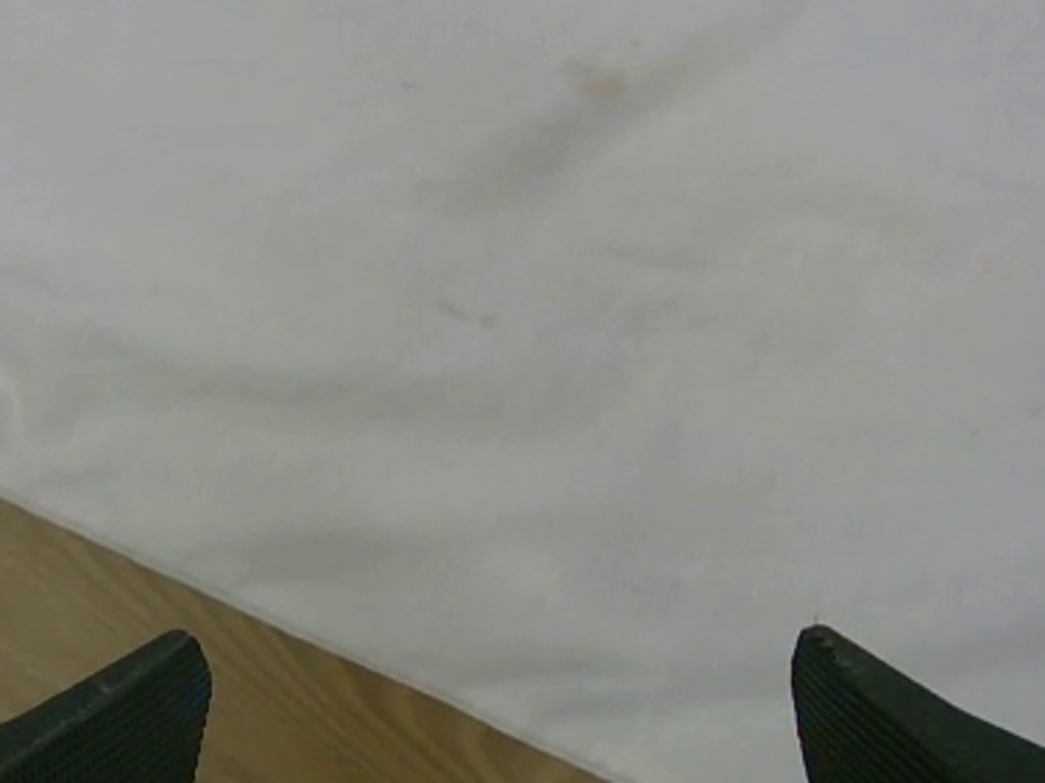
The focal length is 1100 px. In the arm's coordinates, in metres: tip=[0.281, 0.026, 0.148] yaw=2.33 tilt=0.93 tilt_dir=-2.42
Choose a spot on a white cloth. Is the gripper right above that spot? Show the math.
White cloth: at (558, 266)
Where the gripper would land: (489, 615)
Offset right in the picture ≈ 0.019 m
Offset up in the picture ≈ 0.091 m
Picture right, in the arm's axes = (cos(yaw), sin(yaw)) = (cos(2.33), sin(2.33)) = (-0.688, 0.725)
Picture up, in the arm's axes = (-sin(yaw), cos(yaw)) = (-0.725, -0.688)
Move = offset right · picture right + offset up · picture up = 0.019 · (-0.688, 0.725) + 0.091 · (-0.725, -0.688) = (-0.079, -0.049) m
Target = tip + move = (0.281, 0.026) + (-0.079, -0.049) = (0.202, -0.023) m
Distance to move = √((-0.079)² + (-0.049)²) = 0.093 m
Lined up (within 0.02 m)? 0.093 ≥ 0.02, so no
